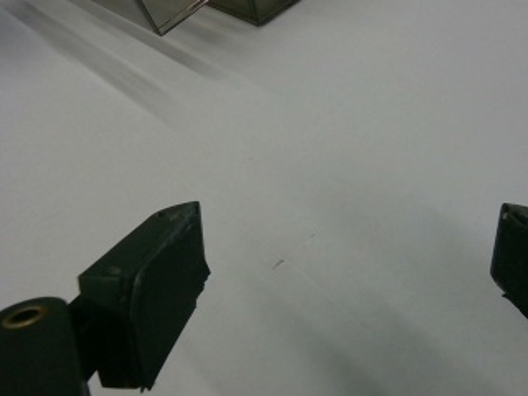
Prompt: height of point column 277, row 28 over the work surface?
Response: Approx. 0.0 centimeters.

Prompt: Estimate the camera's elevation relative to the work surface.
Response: Approx. 13.3 centimeters.

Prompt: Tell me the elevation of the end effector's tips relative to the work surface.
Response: Approx. 3.7 centimeters.

